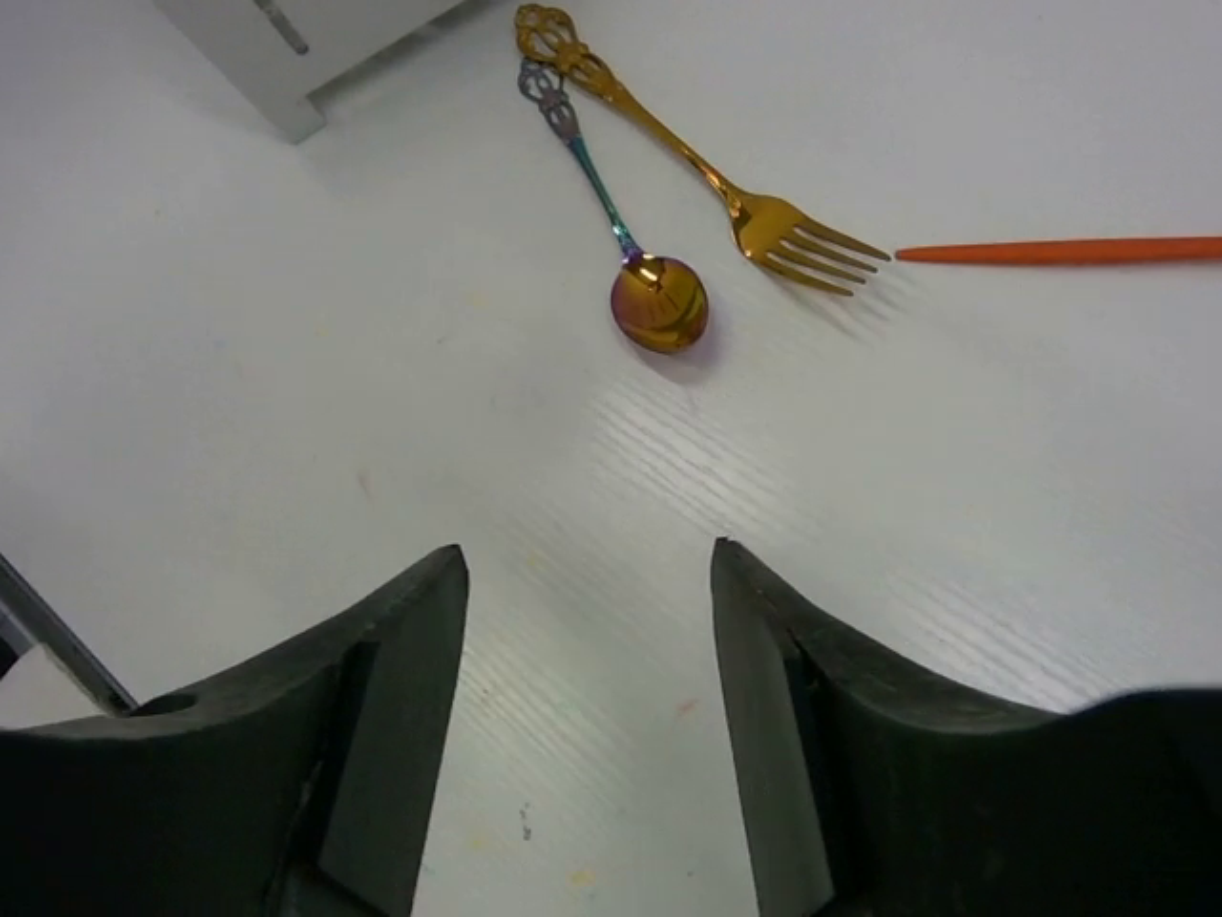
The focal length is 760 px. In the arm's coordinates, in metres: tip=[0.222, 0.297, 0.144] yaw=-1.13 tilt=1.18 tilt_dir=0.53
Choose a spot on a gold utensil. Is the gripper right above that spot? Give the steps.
Gold utensil: pixel (778, 237)
Spot straight below the gripper: (674, 616)
Gap right in the image ≈ 0.046 m
Gap up in the image ≈ 0.137 m
Image right, in the arm's axes = (cos(yaw), sin(yaw)) = (cos(-1.13), sin(-1.13)) = (0.427, -0.904)
Image up, in the arm's axes = (-sin(yaw), cos(yaw)) = (0.904, 0.427)
Move = gap right · image right + gap up · image up = 0.046 · (0.427, -0.904) + 0.137 · (0.904, 0.427) = (0.143, 0.017) m
New position = tip + move = (0.222, 0.297) + (0.143, 0.017) = (0.365, 0.314) m
Distance to move = √(0.143² + 0.017²) = 0.144 m
Lined up (within 0.02 m)? 0.144 ≥ 0.02, so no
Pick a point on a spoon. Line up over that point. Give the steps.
Spoon: pixel (659, 300)
Spot straight below the gripper: (674, 616)
Gap right in the image ≈ 0.002 m
Gap up in the image ≈ 0.107 m
Image right, in the arm's axes = (cos(yaw), sin(yaw)) = (cos(-1.13), sin(-1.13)) = (0.427, -0.904)
Image up, in the arm's axes = (-sin(yaw), cos(yaw)) = (0.904, 0.427)
Move = gap right · image right + gap up · image up = 0.002 · (0.427, -0.904) + 0.107 · (0.904, 0.427) = (0.098, 0.044) m
New position = tip + move = (0.222, 0.297) + (0.098, 0.044) = (0.320, 0.341) m
Distance to move = √(0.098² + 0.044²) = 0.107 m
Lined up before the move (within 0.02 m)? 0.107 ≥ 0.02, so no
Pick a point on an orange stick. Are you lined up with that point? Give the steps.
Orange stick: pixel (1075, 249)
Spot straight below the gripper: (674, 616)
Gap right in the image ≈ 0.145 m
Gap up in the image ≈ 0.118 m
Image right, in the arm's axes = (cos(yaw), sin(yaw)) = (cos(-1.13), sin(-1.13)) = (0.427, -0.904)
Image up, in the arm's axes = (-sin(yaw), cos(yaw)) = (0.904, 0.427)
Move = gap right · image right + gap up · image up = 0.145 · (0.427, -0.904) + 0.118 · (0.904, 0.427) = (0.169, -0.081) m
New position = tip + move = (0.222, 0.297) + (0.169, -0.081) = (0.391, 0.216) m
Distance to move = √(0.169² + (-0.081)²) = 0.187 m
Lined up (within 0.02 m)? 0.187 ≥ 0.02, so no
